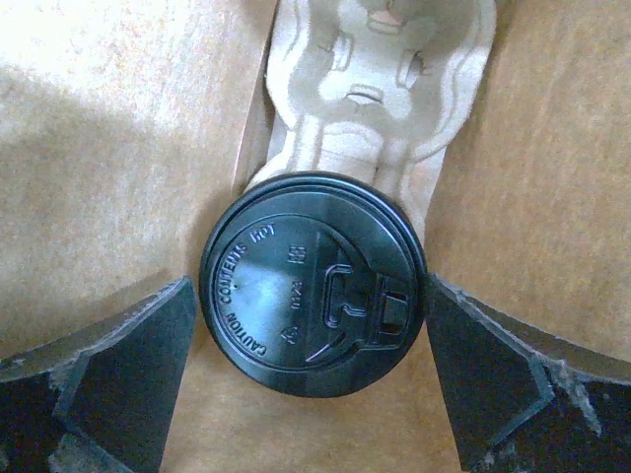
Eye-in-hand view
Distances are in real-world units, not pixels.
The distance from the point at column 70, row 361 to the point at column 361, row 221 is 9.3 cm.
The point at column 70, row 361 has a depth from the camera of 7.6 cm.
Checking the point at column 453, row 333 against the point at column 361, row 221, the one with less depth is the point at column 453, row 333.
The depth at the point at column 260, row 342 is 14.7 cm.
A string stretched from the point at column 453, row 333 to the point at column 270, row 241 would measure 6.4 cm.
